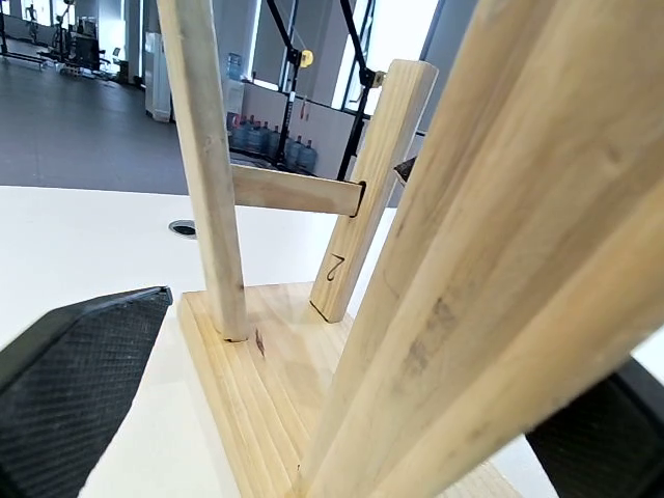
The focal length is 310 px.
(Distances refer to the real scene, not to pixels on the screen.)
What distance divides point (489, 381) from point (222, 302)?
183 mm

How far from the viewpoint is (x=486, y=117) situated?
69 millimetres

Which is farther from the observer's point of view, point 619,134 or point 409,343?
point 409,343

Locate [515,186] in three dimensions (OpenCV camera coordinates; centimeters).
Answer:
(3.6, -1.7, 6.3)

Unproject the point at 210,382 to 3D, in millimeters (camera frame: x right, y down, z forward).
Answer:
(-79, 72, 205)

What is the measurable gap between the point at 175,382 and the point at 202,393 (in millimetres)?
20

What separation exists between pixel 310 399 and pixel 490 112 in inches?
7.62

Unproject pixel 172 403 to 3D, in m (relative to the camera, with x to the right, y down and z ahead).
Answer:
(-0.101, 0.084, 0.201)

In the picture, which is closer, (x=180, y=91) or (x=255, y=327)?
(x=180, y=91)

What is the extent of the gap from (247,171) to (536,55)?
165 mm

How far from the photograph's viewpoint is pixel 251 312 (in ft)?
0.898

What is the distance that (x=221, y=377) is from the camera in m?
0.208

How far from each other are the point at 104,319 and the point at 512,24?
0.338 feet

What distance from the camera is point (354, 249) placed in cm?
25.7

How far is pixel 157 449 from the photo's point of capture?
0.573 ft

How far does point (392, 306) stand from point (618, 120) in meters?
0.061

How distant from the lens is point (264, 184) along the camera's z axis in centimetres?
20.5

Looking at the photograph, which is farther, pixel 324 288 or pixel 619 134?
pixel 324 288

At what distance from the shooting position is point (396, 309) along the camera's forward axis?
9.0cm

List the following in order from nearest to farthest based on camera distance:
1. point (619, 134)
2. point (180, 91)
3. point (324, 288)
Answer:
point (619, 134) → point (180, 91) → point (324, 288)

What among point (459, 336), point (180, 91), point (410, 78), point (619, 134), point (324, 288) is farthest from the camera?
point (324, 288)

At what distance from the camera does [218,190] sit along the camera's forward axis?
178 mm

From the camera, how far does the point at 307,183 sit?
0.222 metres
